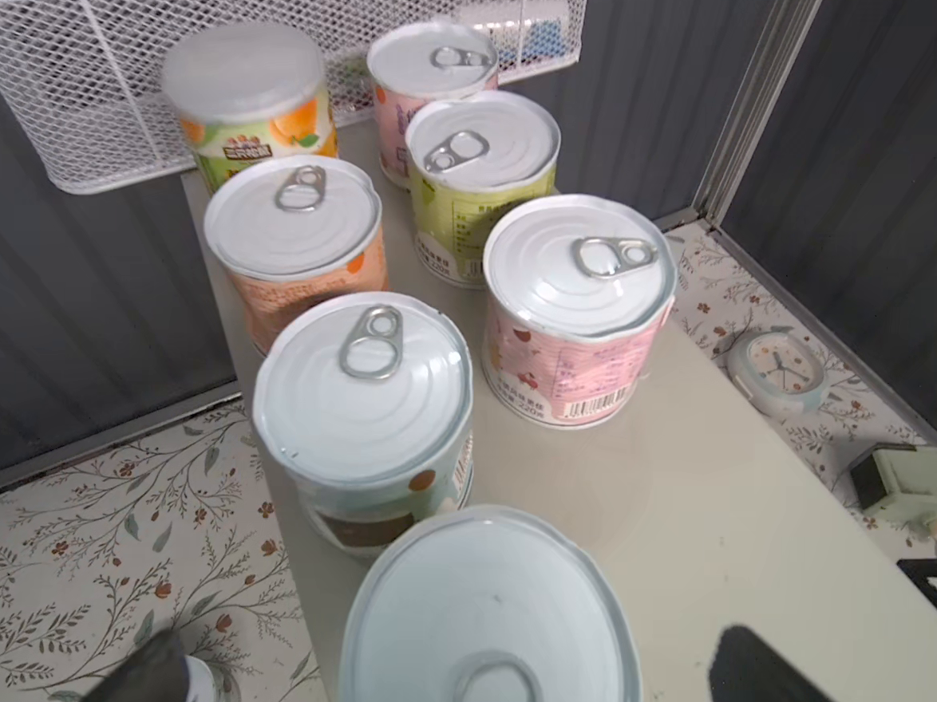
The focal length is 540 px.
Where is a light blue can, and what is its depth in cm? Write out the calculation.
Pixel: (361, 386)
Opposite edges: (271, 456), (471, 368)
Size in the image = √((471 - 271)² + (456 - 368)²) = 219 px
Actual size ≈ 7.1 cm
Distance from the camera = focal length × actual size / size in the image = 540 × 7.1 / 219 = 17.5 cm
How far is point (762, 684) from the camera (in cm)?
8.0
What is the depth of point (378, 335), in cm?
19.6
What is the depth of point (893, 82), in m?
0.59
